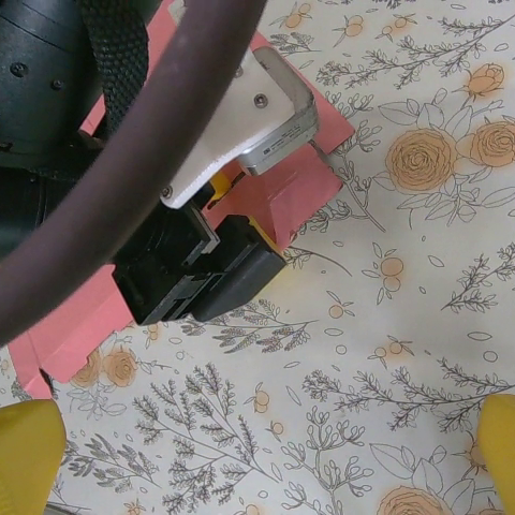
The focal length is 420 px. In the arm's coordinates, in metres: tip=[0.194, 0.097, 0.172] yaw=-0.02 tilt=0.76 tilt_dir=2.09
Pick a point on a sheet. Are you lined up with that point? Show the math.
Sheet: pixel (284, 193)
Where the gripper would land if it went straight down: (392, 368)
Gap right in the image ≈ -0.058 m
Gap up in the image ≈ 0.111 m
Image right, in the arm's axes = (cos(yaw), sin(yaw)) = (cos(-0.02), sin(-0.02)) = (1.000, -0.020)
Image up, in the arm's axes = (-sin(yaw), cos(yaw)) = (0.020, 1.000)
Move = gap right × image right + gap up × image up = -0.058 × (1.000, -0.020) + 0.111 × (0.020, 1.000) = (-0.056, 0.112) m
Target = tip + move = (0.194, 0.097) + (-0.056, 0.112) = (0.138, 0.209) m
Distance to move = √((-0.056)² + 0.112²) = 0.125 m
Lined up (within 0.02 m)? 0.125 ≥ 0.02, so no
